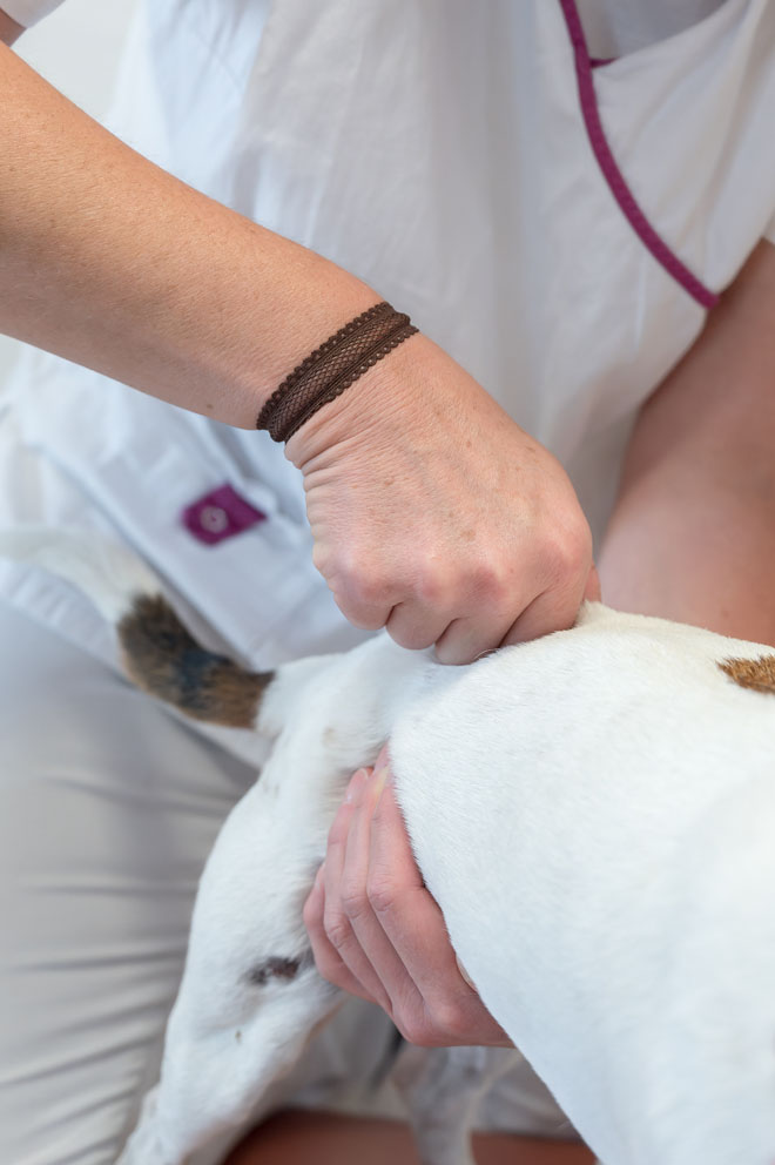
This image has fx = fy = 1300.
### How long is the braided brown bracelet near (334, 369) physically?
6.0 cm

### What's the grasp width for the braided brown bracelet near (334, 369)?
1.6 cm

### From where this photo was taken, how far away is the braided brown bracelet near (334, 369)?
41.7 cm

